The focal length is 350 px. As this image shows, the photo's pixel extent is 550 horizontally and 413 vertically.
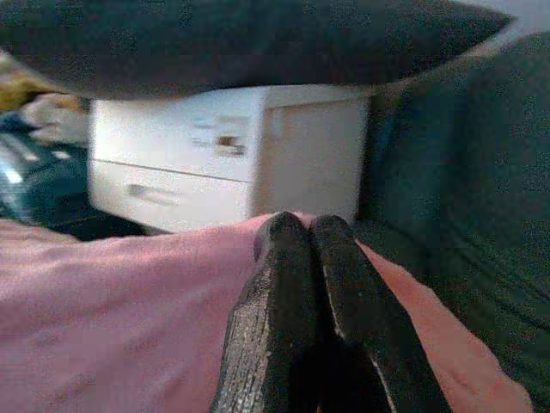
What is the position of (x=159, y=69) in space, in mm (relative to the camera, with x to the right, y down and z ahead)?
(-125, -145, 378)

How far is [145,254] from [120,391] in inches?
1.48

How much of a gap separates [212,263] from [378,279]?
0.05 metres

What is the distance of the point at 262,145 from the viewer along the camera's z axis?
1.358ft

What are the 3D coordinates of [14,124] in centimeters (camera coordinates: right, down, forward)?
(-58.4, -17.6, 78.5)

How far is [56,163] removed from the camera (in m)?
0.66

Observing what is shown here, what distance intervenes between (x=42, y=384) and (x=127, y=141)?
0.48m

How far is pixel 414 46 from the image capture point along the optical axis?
1.629ft

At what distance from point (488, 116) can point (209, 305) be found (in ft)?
2.12

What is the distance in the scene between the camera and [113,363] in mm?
92

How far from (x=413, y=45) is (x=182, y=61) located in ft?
1.07

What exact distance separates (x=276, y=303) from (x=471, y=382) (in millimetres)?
81

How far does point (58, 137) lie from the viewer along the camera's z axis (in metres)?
0.71

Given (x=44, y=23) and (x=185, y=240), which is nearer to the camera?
(x=185, y=240)

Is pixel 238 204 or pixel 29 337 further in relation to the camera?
pixel 238 204

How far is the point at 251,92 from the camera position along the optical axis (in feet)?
1.32

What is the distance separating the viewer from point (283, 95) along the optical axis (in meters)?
0.43

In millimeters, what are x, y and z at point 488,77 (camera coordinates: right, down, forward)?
(371, -219, 608)

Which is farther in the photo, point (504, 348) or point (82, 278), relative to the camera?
point (504, 348)

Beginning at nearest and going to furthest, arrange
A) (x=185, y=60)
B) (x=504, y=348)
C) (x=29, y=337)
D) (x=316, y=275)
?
(x=316, y=275), (x=29, y=337), (x=185, y=60), (x=504, y=348)

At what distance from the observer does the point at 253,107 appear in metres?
0.40

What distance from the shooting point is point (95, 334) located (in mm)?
95

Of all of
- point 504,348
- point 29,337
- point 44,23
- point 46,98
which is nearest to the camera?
point 29,337
